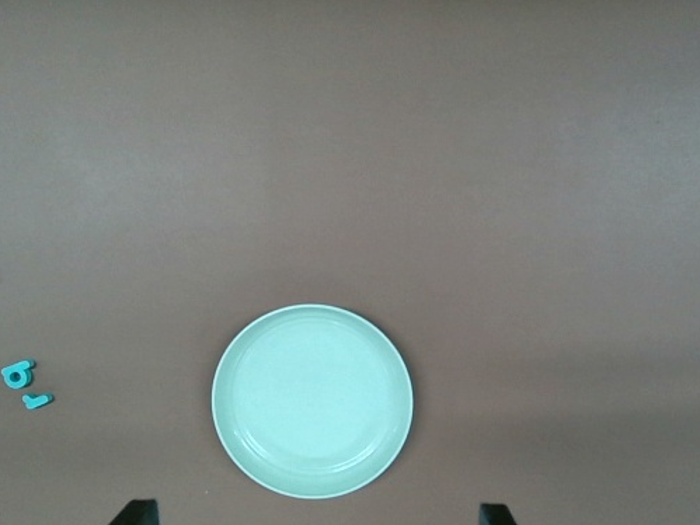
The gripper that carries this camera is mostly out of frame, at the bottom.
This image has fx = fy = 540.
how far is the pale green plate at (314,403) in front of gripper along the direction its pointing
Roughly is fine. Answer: Approx. 39 centimetres.
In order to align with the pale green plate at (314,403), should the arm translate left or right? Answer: Going by the photo, left.
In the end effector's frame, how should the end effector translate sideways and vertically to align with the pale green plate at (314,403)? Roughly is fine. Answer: It's 3 centimetres left and 7 centimetres down in the gripper's frame.
